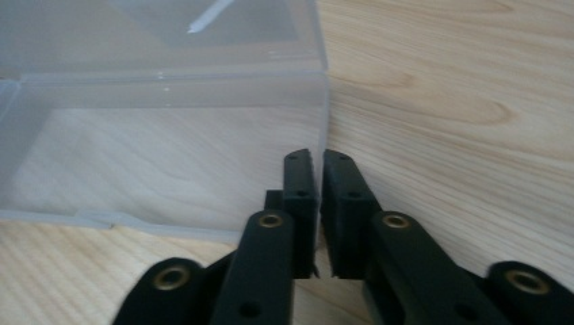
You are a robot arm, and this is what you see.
Find the distance between the spot at pixel (x=470, y=19) and the camera. (in cm) Round it. -> 15cm
Could you work out the distance between the spot at pixel (x=52, y=304) and the spot at pixel (x=398, y=197) in cm? Round it. -> 15cm
What depth does the camera see the spot at pixel (x=249, y=84) at in cm? Round it. -> 15cm
Distance of the spot at pixel (x=52, y=304) from camera < 7cm? Write 1 for yes and 0 for no. -> 0
Quick one: depth of the spot at pixel (x=398, y=197) in cm? Round it. -> 12cm
Looking at this photo, what's the depth of the spot at pixel (x=454, y=138) in cm? Round it. -> 12cm
Tell me the distance between the camera and the spot at pixel (x=385, y=103). (in cm) Round it. -> 14cm
Tell me the distance from the viewpoint to the spot at pixel (x=362, y=127). (in cm) Round it. -> 13cm
